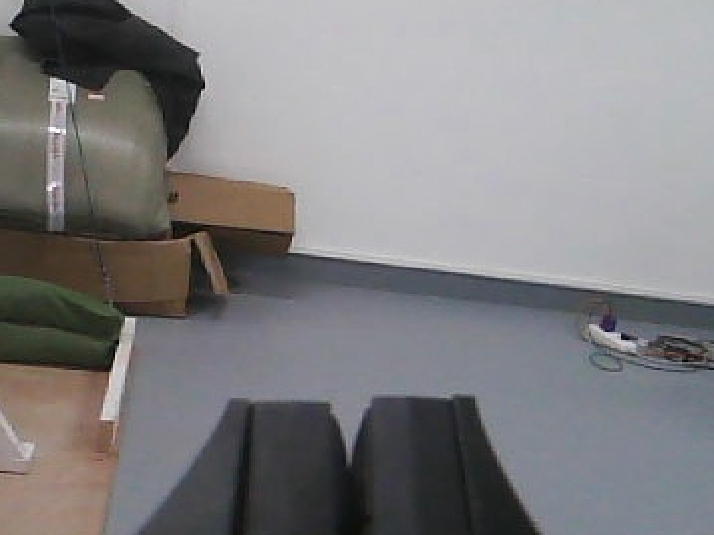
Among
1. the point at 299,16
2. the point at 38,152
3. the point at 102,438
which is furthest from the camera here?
the point at 299,16

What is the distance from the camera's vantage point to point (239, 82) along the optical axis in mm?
3374

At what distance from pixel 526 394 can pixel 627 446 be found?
13.56 inches

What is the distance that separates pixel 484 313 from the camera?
11.808 feet

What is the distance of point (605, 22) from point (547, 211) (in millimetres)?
712

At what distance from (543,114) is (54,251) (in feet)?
5.843

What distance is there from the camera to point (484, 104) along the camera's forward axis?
11.528 ft

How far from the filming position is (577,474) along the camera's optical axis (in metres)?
2.418

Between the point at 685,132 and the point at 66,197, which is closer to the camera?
the point at 66,197

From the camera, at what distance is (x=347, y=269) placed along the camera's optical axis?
142.21 inches

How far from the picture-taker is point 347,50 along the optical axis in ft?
11.131

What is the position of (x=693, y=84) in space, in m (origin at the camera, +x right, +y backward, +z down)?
(1.234, -3.608, -0.674)

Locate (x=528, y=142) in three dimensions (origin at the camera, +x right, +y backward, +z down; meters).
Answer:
(0.624, -3.578, -0.458)

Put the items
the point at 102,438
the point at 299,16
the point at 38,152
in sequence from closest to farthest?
the point at 102,438 < the point at 38,152 < the point at 299,16

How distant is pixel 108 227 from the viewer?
2.836 meters

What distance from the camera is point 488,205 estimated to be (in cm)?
362.6

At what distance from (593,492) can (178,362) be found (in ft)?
3.665

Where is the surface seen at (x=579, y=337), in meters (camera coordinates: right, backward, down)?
(0.782, -3.487, 0.244)

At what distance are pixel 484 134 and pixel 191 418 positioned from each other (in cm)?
168.5

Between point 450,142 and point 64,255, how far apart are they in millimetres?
1429

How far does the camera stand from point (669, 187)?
12.180ft

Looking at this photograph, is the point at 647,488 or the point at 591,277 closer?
the point at 647,488
